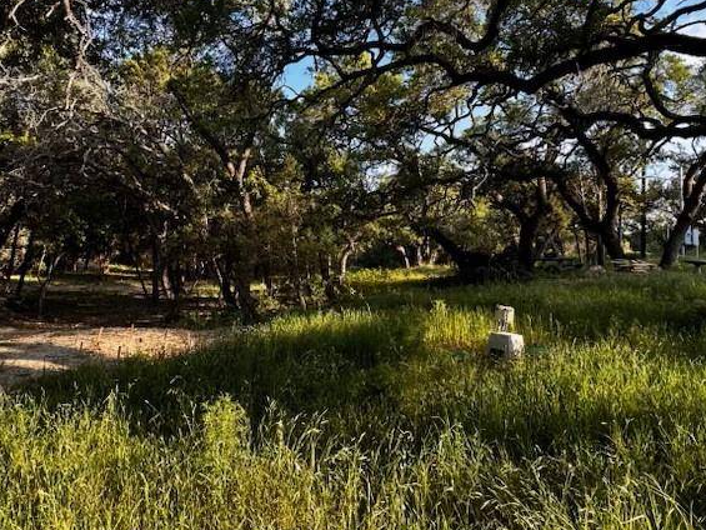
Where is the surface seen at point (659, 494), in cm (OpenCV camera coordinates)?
(147, 107, 265)

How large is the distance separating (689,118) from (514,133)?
4680 millimetres

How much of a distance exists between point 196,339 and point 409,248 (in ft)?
84.9

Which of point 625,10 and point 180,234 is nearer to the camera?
point 625,10

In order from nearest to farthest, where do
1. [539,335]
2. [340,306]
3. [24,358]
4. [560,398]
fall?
[560,398], [539,335], [24,358], [340,306]

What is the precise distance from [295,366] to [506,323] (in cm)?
237

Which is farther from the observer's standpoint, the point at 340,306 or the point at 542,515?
the point at 340,306

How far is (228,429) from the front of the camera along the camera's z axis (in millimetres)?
3248

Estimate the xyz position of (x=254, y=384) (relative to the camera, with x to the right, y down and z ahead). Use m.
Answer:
(-0.90, 1.04, 4.94)

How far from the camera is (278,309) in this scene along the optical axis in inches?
455

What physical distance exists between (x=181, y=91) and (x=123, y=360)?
5.63 m

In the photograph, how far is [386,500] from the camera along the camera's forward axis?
8.95 ft

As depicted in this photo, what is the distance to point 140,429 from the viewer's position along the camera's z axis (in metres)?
3.91

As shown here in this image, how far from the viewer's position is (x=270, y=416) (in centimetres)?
402

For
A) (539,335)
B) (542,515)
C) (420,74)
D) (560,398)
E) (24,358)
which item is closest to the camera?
(542,515)

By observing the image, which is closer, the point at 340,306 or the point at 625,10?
the point at 625,10

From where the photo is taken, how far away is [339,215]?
1162 centimetres

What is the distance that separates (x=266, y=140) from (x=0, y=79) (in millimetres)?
6446

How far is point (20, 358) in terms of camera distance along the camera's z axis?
7.81 meters

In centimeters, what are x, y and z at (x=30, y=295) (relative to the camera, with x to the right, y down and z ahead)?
(-1055, 85, 1721)

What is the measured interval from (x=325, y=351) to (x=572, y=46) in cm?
568

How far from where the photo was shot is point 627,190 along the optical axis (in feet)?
67.9

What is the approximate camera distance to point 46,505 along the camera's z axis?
2.78 meters
